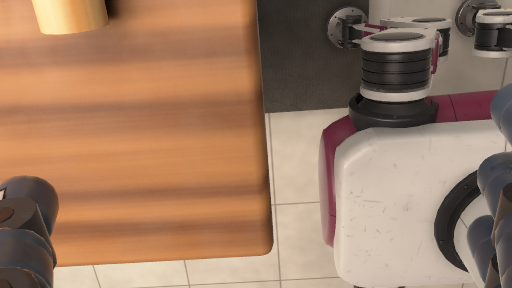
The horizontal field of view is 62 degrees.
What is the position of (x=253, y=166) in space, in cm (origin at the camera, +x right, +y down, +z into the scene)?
(-0.2, 1.6, 29.4)

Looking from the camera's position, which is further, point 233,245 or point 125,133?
point 233,245

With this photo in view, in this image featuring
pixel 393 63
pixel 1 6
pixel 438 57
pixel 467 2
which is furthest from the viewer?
pixel 467 2

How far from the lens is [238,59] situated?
0.26 meters

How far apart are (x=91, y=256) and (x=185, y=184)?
103mm

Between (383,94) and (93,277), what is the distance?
3.920 feet

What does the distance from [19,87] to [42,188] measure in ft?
0.55

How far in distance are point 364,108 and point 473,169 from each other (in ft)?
0.53

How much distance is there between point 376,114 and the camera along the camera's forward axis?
1.883 ft

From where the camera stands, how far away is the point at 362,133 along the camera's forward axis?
0.57 metres

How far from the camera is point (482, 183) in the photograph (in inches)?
4.95

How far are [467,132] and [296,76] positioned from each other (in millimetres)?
565

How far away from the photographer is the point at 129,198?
30.6cm

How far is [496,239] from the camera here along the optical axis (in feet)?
0.34

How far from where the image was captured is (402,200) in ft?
1.88

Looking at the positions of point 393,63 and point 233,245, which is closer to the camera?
point 233,245

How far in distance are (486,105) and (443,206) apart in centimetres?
15.5

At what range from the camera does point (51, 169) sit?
29.5cm

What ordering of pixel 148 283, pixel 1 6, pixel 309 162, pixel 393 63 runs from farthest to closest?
pixel 148 283 > pixel 309 162 > pixel 393 63 > pixel 1 6

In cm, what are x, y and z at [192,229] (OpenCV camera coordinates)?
(-4.8, 6.4, 31.9)

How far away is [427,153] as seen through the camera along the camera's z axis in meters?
0.54

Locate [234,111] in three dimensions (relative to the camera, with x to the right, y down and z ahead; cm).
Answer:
(-1.4, -2.1, 27.5)

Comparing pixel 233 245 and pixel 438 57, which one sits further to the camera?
pixel 438 57
